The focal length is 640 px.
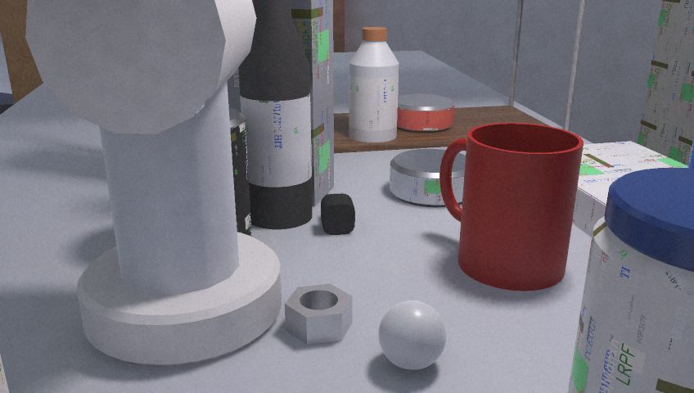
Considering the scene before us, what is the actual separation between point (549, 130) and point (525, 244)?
0.320ft

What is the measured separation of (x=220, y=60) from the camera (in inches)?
12.61

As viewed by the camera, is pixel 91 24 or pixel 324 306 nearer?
pixel 91 24

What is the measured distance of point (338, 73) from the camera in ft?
4.138

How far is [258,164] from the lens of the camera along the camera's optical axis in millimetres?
544

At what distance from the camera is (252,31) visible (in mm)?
412

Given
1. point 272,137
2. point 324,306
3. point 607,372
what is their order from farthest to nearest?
point 272,137
point 324,306
point 607,372

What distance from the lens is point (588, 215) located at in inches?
21.67

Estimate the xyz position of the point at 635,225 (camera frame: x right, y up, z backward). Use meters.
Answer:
(0.103, -0.010, -0.227)

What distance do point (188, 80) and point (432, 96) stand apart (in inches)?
23.16

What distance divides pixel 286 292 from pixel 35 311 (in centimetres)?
17.1

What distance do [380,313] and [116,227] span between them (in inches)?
7.08

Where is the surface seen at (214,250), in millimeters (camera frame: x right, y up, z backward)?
(-81, -33, -392)

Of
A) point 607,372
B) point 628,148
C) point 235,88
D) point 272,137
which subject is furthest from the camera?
point 628,148

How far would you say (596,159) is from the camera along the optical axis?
2.094 feet

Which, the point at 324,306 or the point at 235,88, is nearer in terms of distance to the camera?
the point at 324,306

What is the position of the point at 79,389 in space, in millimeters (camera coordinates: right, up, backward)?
(-151, -109, -359)

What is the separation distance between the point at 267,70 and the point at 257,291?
0.652ft

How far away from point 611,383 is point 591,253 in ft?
0.165

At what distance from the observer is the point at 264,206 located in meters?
0.557

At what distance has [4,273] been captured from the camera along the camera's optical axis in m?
0.487

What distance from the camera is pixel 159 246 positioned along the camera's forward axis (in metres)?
0.377

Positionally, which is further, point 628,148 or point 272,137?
point 628,148
